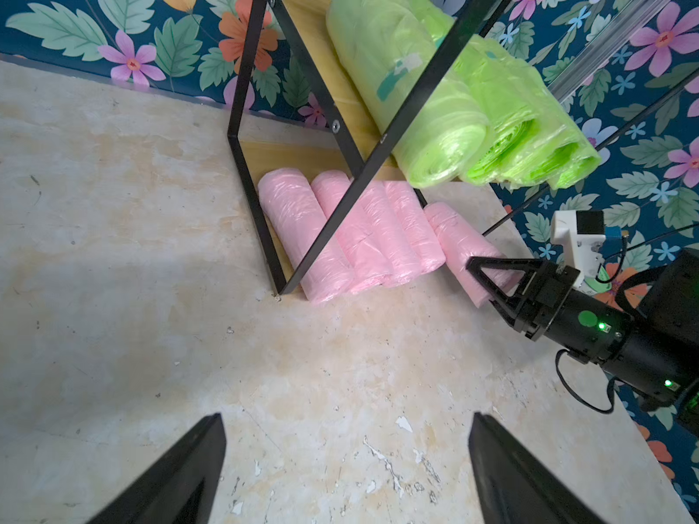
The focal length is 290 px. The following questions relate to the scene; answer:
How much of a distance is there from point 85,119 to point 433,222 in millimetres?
392

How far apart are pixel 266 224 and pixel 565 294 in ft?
1.000

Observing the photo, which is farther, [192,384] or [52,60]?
[52,60]

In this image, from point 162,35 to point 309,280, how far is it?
12.78 inches

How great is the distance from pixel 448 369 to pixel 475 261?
13.0 cm

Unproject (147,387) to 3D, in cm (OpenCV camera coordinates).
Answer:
(-15.0, 8.7, 21.9)

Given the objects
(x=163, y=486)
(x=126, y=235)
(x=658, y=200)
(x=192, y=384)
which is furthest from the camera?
(x=658, y=200)

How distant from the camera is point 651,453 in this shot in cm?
47.0

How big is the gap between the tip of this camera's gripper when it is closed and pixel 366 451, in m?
0.206

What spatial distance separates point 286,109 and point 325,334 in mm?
349

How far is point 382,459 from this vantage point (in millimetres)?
271

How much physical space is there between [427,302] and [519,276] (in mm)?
124

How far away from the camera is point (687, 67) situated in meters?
0.483

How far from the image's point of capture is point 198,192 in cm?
31.8

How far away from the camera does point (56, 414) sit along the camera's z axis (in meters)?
0.191

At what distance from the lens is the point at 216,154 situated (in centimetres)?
35.5

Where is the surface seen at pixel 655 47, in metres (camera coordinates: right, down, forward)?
(0.537, -0.352, 0.511)

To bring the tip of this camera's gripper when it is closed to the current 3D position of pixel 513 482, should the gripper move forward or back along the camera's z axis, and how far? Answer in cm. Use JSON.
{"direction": "back", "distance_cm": 2.4}

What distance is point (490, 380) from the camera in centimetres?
38.2

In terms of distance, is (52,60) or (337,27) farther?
(52,60)

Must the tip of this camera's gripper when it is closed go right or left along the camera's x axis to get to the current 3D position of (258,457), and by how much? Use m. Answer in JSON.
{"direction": "left", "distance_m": 0.072}

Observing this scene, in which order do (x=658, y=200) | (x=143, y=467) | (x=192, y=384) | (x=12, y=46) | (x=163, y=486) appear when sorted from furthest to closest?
(x=658, y=200) > (x=12, y=46) > (x=192, y=384) > (x=143, y=467) > (x=163, y=486)

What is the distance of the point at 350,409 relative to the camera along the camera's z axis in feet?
0.914

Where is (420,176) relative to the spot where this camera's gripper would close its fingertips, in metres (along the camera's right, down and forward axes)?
(0.042, -0.099, 0.082)

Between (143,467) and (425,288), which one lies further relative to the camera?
(425,288)

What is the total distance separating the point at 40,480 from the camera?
0.572ft

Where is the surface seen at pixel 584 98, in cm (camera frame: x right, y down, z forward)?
(48.1, -31.4, 59.6)
